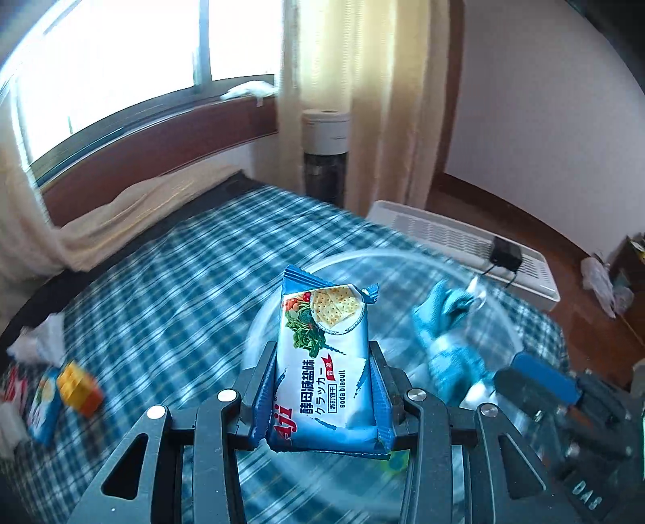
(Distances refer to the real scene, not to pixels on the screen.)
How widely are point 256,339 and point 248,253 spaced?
0.477 feet

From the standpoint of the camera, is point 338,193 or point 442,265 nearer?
point 442,265

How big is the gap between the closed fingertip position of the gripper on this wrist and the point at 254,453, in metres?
0.101

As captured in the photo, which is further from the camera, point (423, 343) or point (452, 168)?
point (452, 168)

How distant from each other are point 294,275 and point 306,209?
247 millimetres

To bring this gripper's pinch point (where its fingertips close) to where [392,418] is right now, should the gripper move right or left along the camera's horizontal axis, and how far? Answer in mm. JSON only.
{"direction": "right", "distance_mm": 23}

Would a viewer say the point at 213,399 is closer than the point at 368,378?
Yes

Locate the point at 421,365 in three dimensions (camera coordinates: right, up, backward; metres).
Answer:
(0.082, -0.069, -0.189)

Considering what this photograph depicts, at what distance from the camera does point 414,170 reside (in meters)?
1.090

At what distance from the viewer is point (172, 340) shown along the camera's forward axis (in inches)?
7.96

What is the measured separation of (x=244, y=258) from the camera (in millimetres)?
282

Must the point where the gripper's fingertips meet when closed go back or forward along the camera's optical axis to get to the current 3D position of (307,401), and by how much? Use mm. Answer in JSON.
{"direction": "back", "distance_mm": 37}

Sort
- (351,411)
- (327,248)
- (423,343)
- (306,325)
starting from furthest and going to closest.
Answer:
(327,248) > (423,343) > (306,325) > (351,411)

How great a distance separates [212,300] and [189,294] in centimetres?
3.3

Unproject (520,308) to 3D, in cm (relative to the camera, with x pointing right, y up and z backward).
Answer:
(23.3, -3.0, -22.6)

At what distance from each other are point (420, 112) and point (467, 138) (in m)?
1.559

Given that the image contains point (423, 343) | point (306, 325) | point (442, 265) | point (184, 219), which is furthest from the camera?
point (184, 219)

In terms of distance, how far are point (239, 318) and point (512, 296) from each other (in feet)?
1.030

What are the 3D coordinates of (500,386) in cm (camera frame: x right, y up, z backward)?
(10.1, -5.9, -10.7)

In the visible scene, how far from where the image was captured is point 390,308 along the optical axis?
0.768 feet

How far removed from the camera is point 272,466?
13.6 cm

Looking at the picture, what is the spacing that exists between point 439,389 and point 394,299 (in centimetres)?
10.6

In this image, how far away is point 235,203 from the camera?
0.381 meters

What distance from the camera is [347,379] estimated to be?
9.9 cm

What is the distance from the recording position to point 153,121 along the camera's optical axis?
31.9 centimetres

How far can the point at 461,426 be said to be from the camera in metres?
0.064

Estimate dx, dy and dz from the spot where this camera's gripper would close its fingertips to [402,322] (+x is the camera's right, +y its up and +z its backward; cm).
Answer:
(7.4, -0.2, -9.3)
